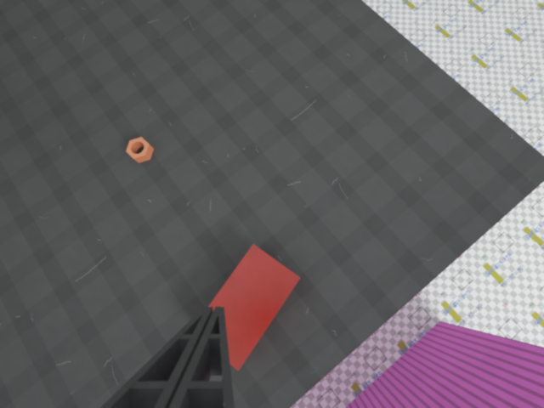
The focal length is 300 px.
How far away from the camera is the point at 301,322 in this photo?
9.46 inches

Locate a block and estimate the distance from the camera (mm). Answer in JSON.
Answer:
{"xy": [252, 301], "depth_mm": 222}

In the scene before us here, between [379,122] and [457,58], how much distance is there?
0.994 m

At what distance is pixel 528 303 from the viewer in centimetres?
81.0

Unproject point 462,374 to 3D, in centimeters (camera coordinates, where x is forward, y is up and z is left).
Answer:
(56.1, -31.9, -35.7)

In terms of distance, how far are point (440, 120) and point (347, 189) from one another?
0.112 m

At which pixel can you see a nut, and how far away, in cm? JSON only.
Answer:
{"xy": [138, 144], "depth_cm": 28.3}

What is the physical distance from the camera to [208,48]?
0.313 m

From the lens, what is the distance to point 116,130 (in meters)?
0.294

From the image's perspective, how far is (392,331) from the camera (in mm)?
810

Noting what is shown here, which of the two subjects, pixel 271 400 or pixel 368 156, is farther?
pixel 368 156

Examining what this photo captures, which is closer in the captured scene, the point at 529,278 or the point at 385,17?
the point at 529,278

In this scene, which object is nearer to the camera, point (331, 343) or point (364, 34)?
point (331, 343)

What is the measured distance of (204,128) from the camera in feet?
0.949

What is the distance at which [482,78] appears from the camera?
98.9 centimetres

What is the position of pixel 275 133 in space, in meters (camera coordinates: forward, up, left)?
(0.284, 0.067, -0.004)

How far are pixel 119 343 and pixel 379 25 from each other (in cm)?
38.5

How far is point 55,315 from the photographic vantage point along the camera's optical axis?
252 mm

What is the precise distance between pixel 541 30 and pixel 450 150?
1.201 metres
